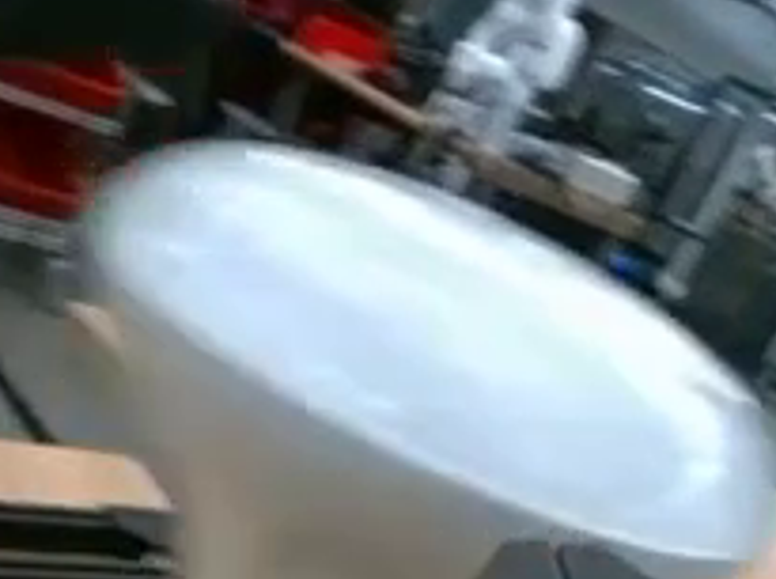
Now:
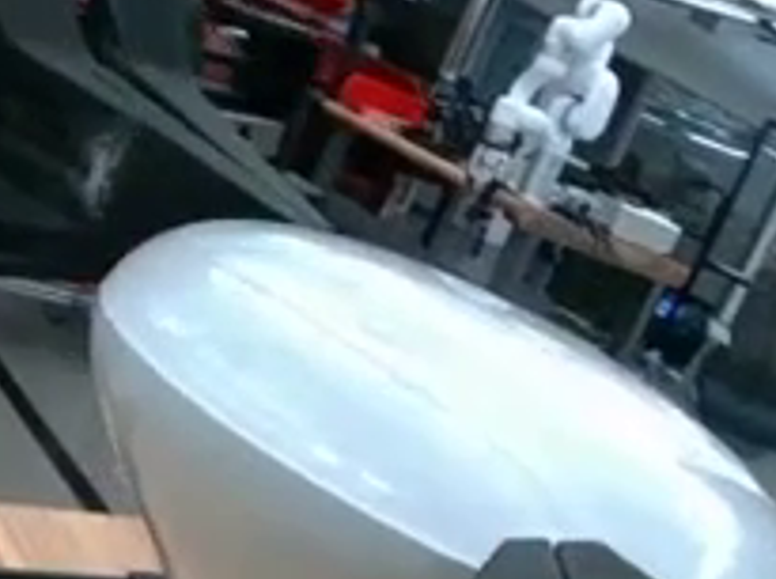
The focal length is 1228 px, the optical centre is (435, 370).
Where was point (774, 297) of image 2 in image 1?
[725, 251]
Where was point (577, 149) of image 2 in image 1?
[536, 98]
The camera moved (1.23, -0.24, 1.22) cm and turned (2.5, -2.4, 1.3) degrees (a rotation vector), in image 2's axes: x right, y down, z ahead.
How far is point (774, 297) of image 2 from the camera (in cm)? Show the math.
Same point in image 1: (725, 251)
Lens distortion: small
Corrected for the turn = (725, 251) rotated by (-2.5, 2.4, -1.3) degrees = (777, 297)
Disparity in x = 777 - 774 = 3 px, too small to triangulate
Depth by eye ≈ 484.3 cm
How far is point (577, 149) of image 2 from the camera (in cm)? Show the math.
Same point in image 1: (536, 98)
Lens distortion: small
Corrected for the turn = (536, 98) rotated by (-2.5, 2.4, -1.3) degrees = (581, 150)
Disparity in x = 581 - 577 = 4 px, too small to triangulate
Depth by eye ≈ 335.6 cm
